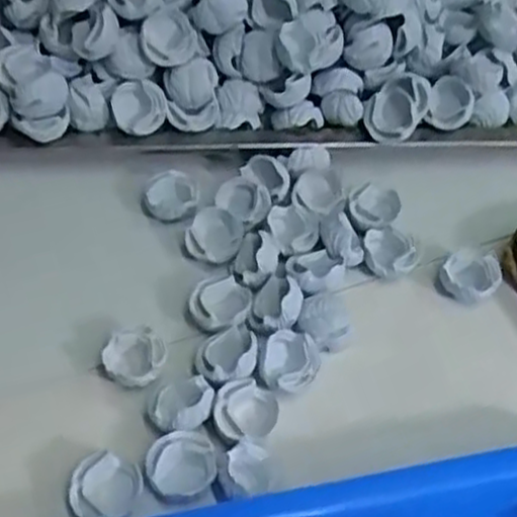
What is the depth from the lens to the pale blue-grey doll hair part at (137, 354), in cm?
30.2
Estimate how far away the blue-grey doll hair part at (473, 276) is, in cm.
33.5
